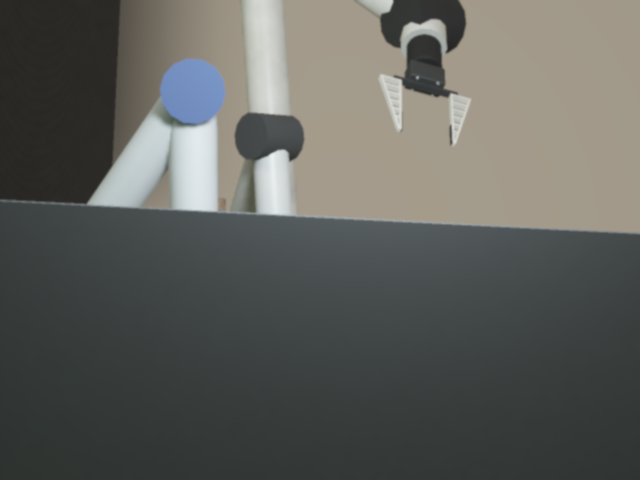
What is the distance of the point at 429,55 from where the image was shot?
2022 millimetres

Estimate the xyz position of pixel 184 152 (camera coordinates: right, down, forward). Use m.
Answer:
(-0.178, -0.115, 1.686)

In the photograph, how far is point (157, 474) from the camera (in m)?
1.12

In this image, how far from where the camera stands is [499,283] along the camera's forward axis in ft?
3.78

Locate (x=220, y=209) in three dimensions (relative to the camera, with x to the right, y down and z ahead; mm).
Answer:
(-142, -43, 1823)

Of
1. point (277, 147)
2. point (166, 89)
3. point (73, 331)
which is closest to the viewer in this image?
point (73, 331)

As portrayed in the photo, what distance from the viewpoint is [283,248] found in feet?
3.67

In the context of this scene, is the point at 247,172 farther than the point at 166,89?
Yes

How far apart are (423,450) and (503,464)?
76 millimetres

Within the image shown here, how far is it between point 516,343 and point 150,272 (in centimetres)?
33.5

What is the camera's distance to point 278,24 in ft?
7.19

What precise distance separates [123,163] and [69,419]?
676mm

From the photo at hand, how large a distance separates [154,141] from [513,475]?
750mm

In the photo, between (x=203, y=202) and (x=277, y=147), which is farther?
(x=277, y=147)

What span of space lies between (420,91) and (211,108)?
465mm

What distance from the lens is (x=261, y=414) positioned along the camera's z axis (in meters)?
1.13

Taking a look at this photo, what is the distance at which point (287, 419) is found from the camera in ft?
3.71

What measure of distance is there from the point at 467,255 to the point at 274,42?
1113 millimetres

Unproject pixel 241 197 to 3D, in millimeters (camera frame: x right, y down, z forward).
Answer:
(-120, -65, 1953)

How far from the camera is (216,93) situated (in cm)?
166.9

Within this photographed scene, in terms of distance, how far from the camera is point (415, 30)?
2059mm

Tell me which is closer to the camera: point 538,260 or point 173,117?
point 538,260

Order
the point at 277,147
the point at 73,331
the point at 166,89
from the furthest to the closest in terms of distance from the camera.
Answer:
the point at 277,147 > the point at 166,89 > the point at 73,331
